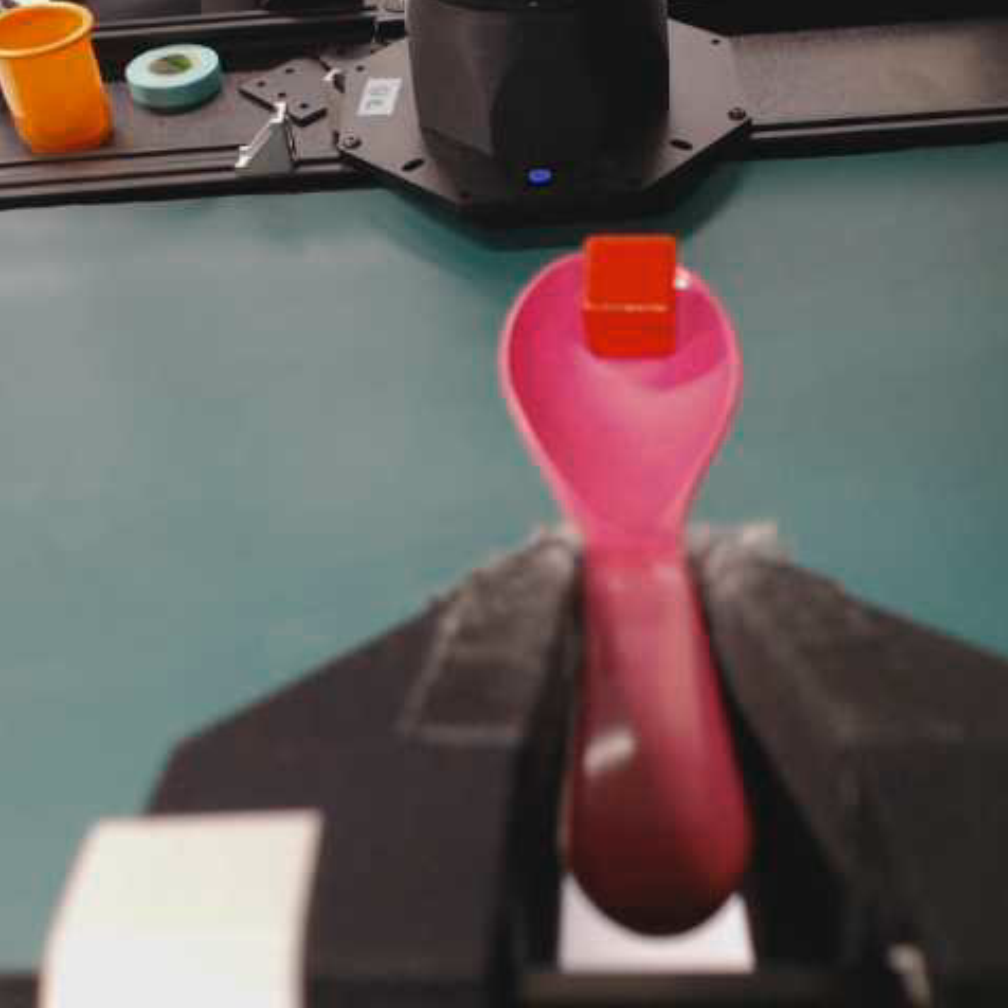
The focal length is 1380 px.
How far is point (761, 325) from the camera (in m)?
0.59
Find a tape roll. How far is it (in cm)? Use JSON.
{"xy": [174, 75], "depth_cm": 77.9}
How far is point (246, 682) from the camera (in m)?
0.46
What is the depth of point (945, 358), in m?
0.57
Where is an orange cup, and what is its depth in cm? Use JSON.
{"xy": [47, 75], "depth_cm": 70.8}
